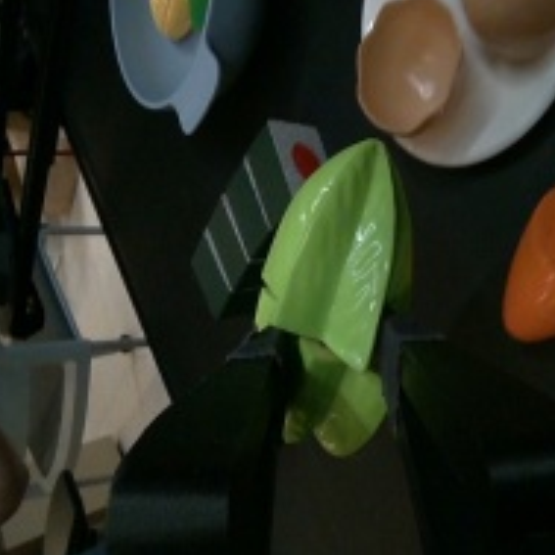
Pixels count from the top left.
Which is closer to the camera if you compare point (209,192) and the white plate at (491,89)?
The white plate at (491,89) is nearer.

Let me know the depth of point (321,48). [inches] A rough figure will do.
11 inches.

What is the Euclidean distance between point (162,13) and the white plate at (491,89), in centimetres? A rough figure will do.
Just about 24 centimetres.

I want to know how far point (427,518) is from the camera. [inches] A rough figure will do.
4 inches or so.

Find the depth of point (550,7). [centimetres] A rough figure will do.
That's 16 centimetres.

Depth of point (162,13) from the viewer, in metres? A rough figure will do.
Point (162,13) sits about 0.33 metres away.

